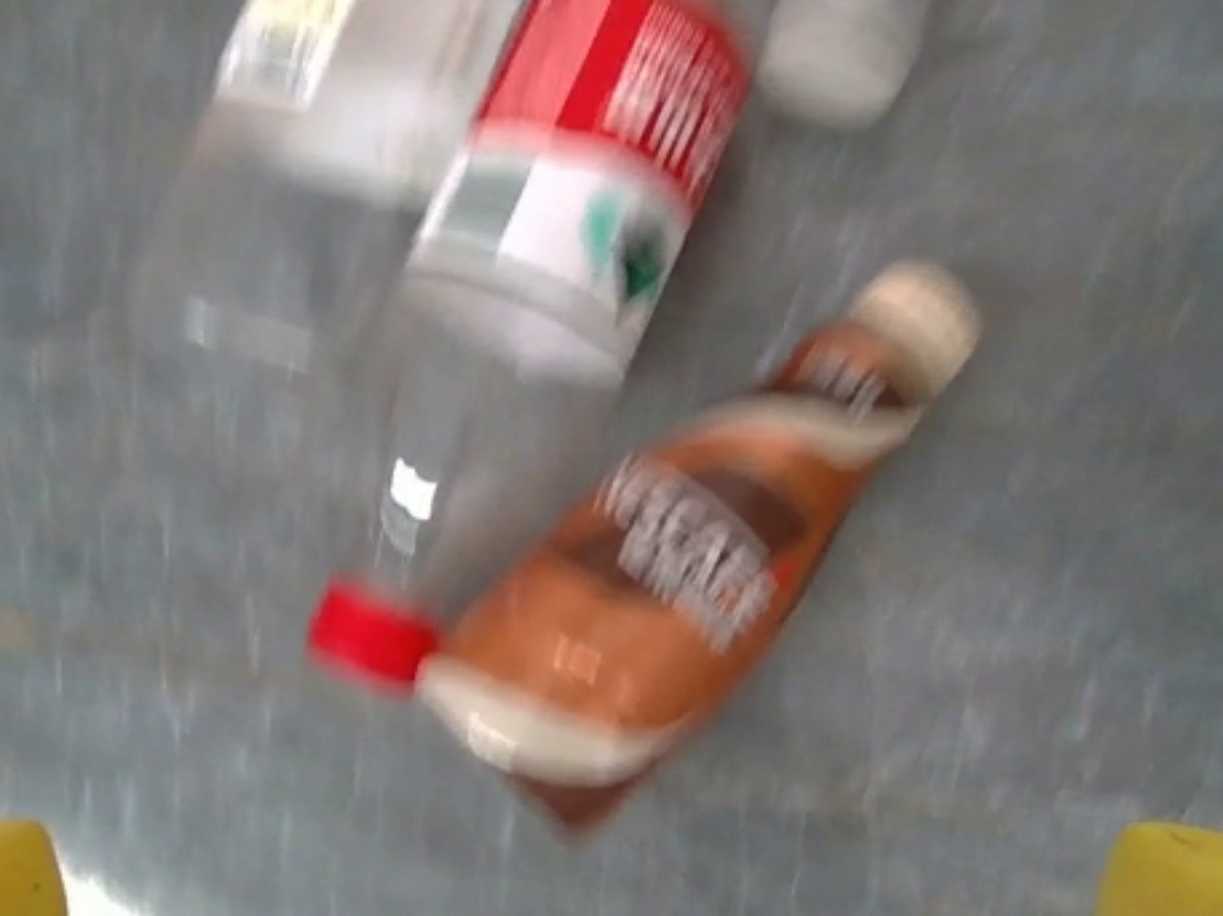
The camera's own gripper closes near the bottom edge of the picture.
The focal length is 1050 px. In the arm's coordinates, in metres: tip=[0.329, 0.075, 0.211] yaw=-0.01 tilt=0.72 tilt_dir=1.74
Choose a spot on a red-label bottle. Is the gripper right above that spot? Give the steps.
Red-label bottle: pixel (592, 140)
Spot straight below the gripper: (690, 790)
Gap right in the picture ~ -0.017 m
Gap up in the picture ~ 0.156 m
Picture right, in the arm's axes = (cos(yaw), sin(yaw)) = (cos(-0.01), sin(-0.01)) = (1.000, -0.010)
Picture up, in the arm's axes = (-sin(yaw), cos(yaw)) = (0.010, 1.000)
Move = gap right * picture right + gap up * picture up = -0.017 * (1.000, -0.010) + 0.156 * (0.010, 1.000) = (-0.015, 0.156) m
Target = tip + move = (0.329, 0.075) + (-0.015, 0.156) = (0.314, 0.231) m
Distance to move = sqrt((-0.015)**2 + 0.156**2) = 0.157 m
Lined up (within 0.02 m)? 0.157 >= 0.02, so no
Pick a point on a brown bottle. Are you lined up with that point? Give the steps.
Brown bottle: pixel (686, 571)
Spot straight below the gripper: (690, 790)
Gap right in the picture ~ 0.004 m
Gap up in the picture ~ 0.049 m
Picture right, in the arm's axes = (cos(yaw), sin(yaw)) = (cos(-0.01), sin(-0.01)) = (1.000, -0.010)
Picture up, in the arm's axes = (-sin(yaw), cos(yaw)) = (0.010, 1.000)
Move = gap right * picture right + gap up * picture up = 0.004 * (1.000, -0.010) + 0.049 * (0.010, 1.000) = (0.004, 0.049) m
Target = tip + move = (0.329, 0.075) + (0.004, 0.049) = (0.333, 0.124) m
Distance to move = sqrt(0.004**2 + 0.049**2) = 0.049 m
Lined up (within 0.02 m)? 0.049 >= 0.02, so no
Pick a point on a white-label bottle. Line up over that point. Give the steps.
White-label bottle: pixel (338, 6)
Spot straight below the gripper: (690, 790)
Gap right in the picture ~ -0.087 m
Gap up in the picture ~ 0.206 m
Picture right, in the arm's axes = (cos(yaw), sin(yaw)) = (cos(-0.01), sin(-0.01)) = (1.000, -0.010)
Picture up, in the arm's axes = (-sin(yaw), cos(yaw)) = (0.010, 1.000)
Move = gap right * picture right + gap up * picture up = -0.087 * (1.000, -0.010) + 0.206 * (0.010, 1.000) = (-0.085, 0.207) m
Target = tip + move = (0.329, 0.075) + (-0.085, 0.207) = (0.244, 0.282) m
Distance to move = sqrt((-0.085)**2 + 0.207**2) = 0.224 m
Lined up before moving (within 0.02 m)? 0.224 >= 0.02, so no
